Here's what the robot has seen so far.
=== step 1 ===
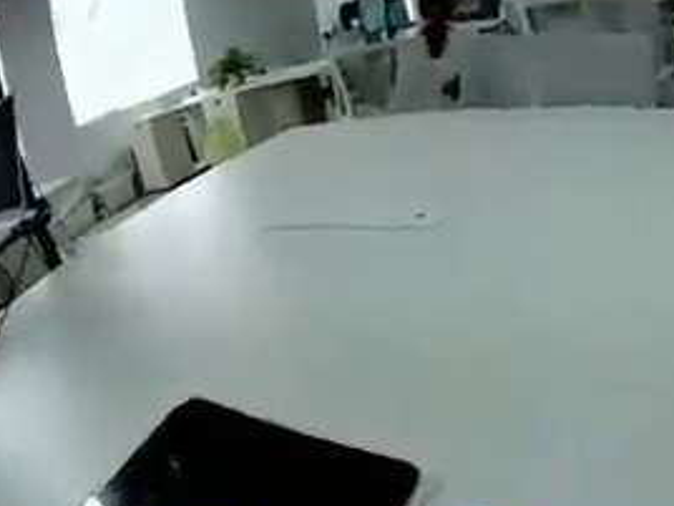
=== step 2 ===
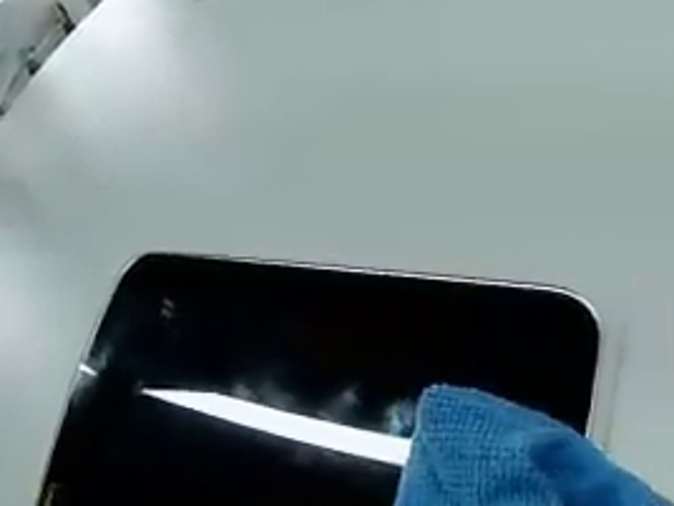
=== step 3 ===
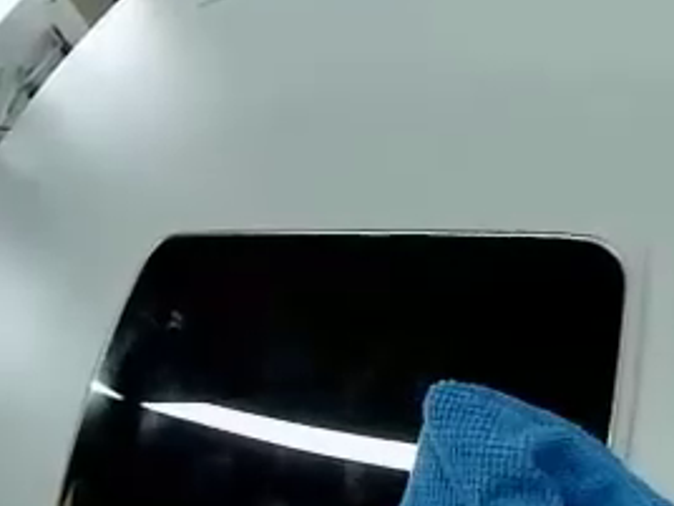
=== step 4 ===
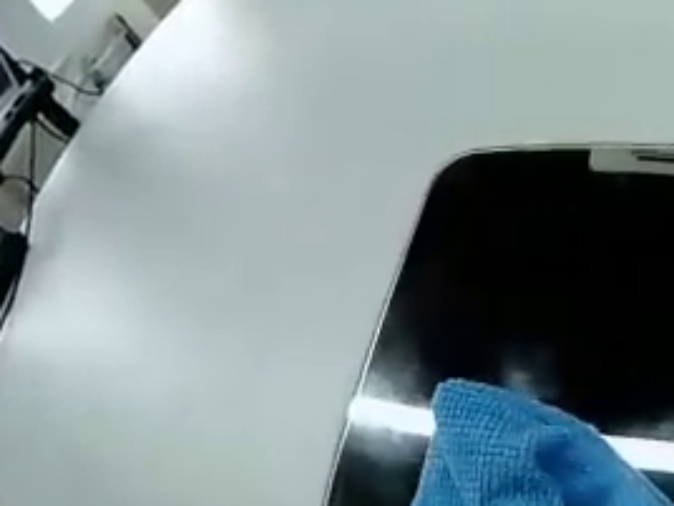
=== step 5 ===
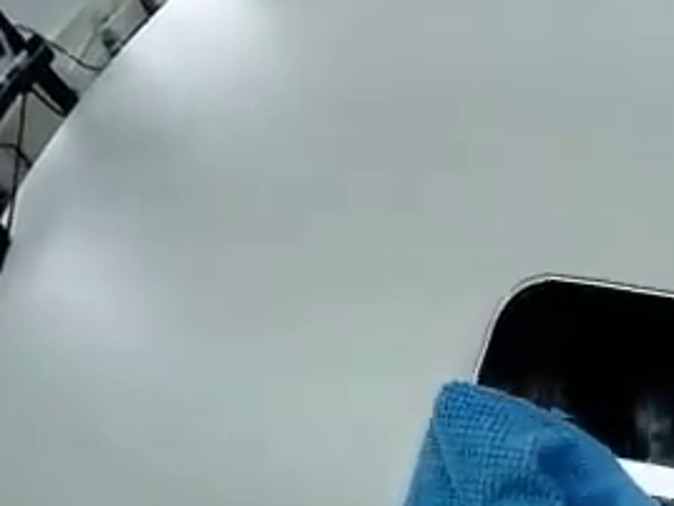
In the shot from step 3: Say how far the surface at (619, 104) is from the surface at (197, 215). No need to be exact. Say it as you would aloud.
Twenty-one centimetres.
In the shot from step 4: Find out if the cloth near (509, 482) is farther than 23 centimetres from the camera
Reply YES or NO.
NO.
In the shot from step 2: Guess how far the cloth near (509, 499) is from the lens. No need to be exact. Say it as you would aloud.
Ten centimetres.
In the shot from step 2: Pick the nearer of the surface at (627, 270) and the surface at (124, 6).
The surface at (627, 270).
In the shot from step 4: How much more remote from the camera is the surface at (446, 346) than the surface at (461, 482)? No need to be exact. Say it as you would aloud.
Six centimetres.
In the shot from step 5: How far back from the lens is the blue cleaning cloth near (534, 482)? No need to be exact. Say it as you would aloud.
Ten centimetres.
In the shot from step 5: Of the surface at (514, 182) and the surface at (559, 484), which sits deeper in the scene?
The surface at (514, 182).
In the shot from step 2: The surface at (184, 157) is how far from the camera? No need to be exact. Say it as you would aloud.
Thirty-one centimetres.
